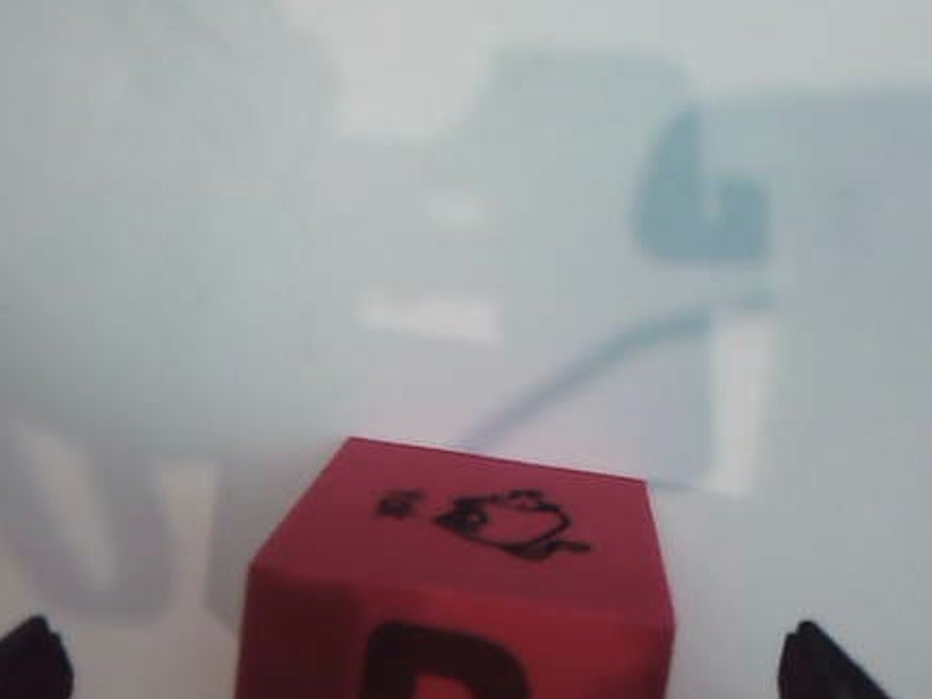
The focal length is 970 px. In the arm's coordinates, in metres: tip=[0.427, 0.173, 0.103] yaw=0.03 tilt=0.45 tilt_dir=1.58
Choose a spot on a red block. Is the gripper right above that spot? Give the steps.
Red block: at (452, 627)
Spot straight below the gripper: (435, 609)
Gap right in the picture ≈ 0.001 m
Gap up in the picture ≈ -0.002 m
Picture right, in the arm's axes = (cos(yaw), sin(yaw)) = (cos(0.03), sin(0.03)) = (1.000, 0.030)
Picture up, in the arm's axes = (-sin(yaw), cos(yaw)) = (-0.030, 1.000)
Move = gap right × picture right + gap up × picture up = 0.001 × (1.000, 0.030) + (-0.002) × (-0.030, 1.000) = (0.001, -0.002) m
New position = tip + move = (0.427, 0.173) + (0.001, -0.002) = (0.428, 0.171) m
Length of the move = √(0.001² + (-0.002)²) = 0.002 m
Lined up (within 0.02 m)? 0.002 < 0.02, so yes
